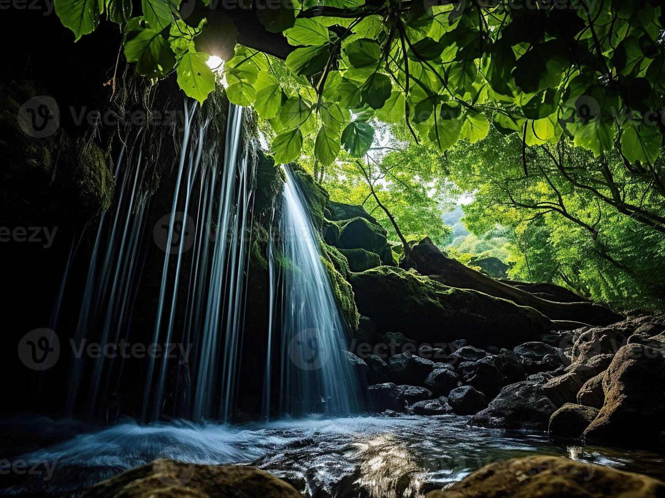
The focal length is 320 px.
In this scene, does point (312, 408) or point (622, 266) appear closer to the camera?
point (312, 408)

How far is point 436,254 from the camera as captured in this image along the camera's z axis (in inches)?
595

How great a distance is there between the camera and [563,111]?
1025 mm

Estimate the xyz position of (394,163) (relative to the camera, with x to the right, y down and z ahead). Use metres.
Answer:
(3.66, -5.00, 18.64)

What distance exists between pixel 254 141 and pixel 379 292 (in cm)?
659

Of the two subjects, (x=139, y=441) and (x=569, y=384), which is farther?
(x=569, y=384)

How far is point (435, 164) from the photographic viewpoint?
1580cm

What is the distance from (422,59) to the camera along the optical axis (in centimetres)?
88

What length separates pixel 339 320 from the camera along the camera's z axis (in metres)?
8.92

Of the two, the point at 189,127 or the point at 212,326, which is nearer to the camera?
the point at 189,127

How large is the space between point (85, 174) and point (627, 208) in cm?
1187

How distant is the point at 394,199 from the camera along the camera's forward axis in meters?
19.9

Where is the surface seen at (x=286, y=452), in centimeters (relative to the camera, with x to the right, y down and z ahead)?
(-55, 248, 393)

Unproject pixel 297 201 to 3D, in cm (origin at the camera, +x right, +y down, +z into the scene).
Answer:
(-94, -130, 890)

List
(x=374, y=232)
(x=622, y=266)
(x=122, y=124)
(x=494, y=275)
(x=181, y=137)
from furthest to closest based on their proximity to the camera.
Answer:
(x=494, y=275)
(x=374, y=232)
(x=622, y=266)
(x=181, y=137)
(x=122, y=124)

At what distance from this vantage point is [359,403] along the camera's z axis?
7.93 meters

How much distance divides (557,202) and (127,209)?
14.7m

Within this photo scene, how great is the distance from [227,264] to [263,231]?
112cm

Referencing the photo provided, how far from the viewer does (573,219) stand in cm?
1051

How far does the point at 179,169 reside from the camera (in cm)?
533

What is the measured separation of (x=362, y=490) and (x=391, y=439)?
208cm

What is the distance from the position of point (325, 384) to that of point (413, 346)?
379 centimetres

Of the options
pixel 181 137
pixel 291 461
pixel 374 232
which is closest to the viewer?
pixel 291 461
